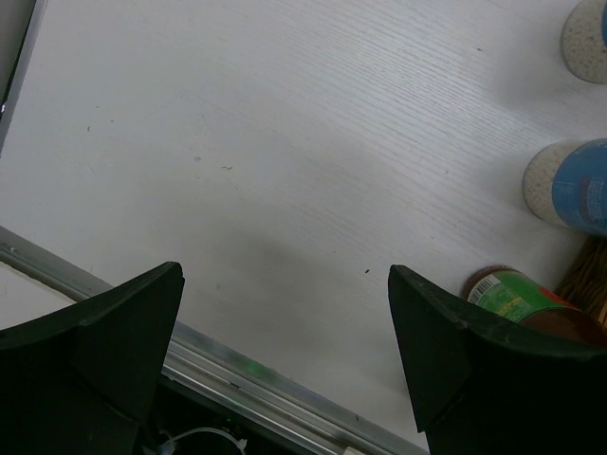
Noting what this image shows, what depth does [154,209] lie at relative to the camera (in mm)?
304

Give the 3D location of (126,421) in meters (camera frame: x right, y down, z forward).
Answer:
(-0.048, 0.054, 0.105)

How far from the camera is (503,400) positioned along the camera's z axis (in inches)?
2.59

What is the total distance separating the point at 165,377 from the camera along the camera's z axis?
334 mm

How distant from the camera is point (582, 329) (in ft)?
0.600

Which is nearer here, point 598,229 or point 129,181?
point 598,229

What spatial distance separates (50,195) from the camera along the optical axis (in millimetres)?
311

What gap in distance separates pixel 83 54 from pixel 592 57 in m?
0.354

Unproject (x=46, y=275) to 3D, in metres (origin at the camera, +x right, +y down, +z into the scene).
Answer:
(-0.224, 0.040, 0.332)

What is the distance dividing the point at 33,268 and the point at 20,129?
0.398ft

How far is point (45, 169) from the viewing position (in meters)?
0.307

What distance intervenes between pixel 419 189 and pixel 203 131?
0.171 metres

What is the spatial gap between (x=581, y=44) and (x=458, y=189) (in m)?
0.113

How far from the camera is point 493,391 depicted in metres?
0.069

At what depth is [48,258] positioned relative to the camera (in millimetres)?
326

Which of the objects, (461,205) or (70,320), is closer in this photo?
(70,320)

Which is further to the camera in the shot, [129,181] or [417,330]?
[129,181]

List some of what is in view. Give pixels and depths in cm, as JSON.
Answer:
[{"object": "metal rail", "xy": [248, 370], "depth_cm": 32.9}]
